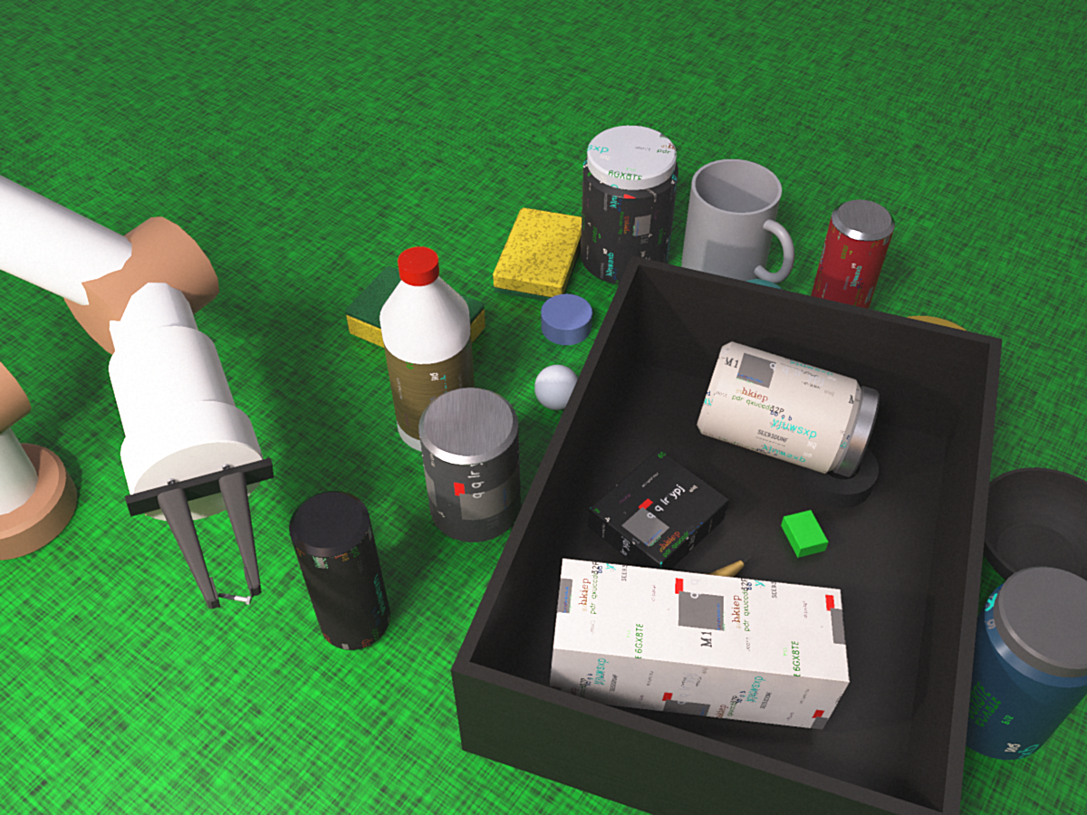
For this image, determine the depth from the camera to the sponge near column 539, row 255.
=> 40.9in
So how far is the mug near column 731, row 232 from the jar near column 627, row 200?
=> 4.0in
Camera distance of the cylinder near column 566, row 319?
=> 38.8in
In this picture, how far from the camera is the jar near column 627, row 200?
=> 37.8in
